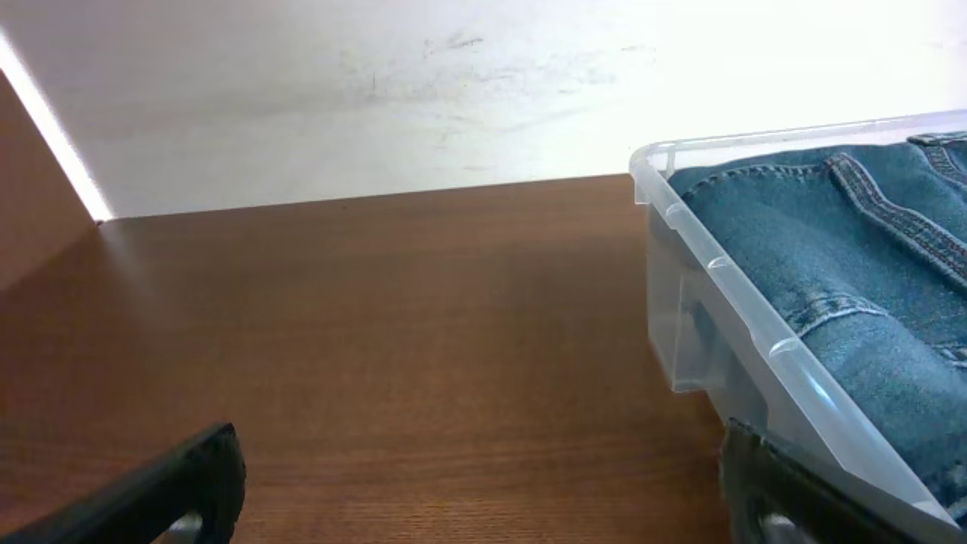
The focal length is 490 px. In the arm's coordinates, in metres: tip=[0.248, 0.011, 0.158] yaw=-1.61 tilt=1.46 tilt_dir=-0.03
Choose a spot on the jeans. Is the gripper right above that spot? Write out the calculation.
Jeans: pixel (837, 219)
Going straight down, the gripper lands: below the image
Offset right in the image: about 0.174 m
Offset up in the image: about 0.159 m
Image right, in the arm's axes = (cos(yaw), sin(yaw)) = (cos(-1.61), sin(-1.61)) = (-0.039, -0.999)
Image up, in the arm's axes = (-sin(yaw), cos(yaw)) = (0.999, -0.039)
Move = offset right * image right + offset up * image up = 0.174 * (-0.039, -0.999) + 0.159 * (0.999, -0.039) = (0.152, -0.180) m
Target = tip + move = (0.248, 0.011) + (0.152, -0.180) = (0.400, -0.169) m
Length of the move = sqrt(0.152^2 + (-0.180)^2) = 0.236 m
Lined up (within 0.02 m)? 0.236 >= 0.02, so no
